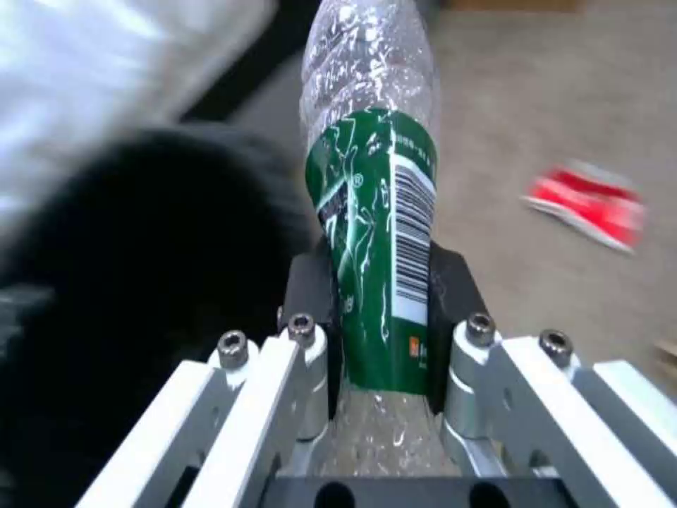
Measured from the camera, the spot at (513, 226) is 643 mm away.
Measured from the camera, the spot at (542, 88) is 839 mm away.
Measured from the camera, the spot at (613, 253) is 565 mm away.
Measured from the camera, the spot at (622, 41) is 858 mm away.
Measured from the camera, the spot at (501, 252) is 620 mm away.
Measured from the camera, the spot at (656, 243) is 556 mm away.
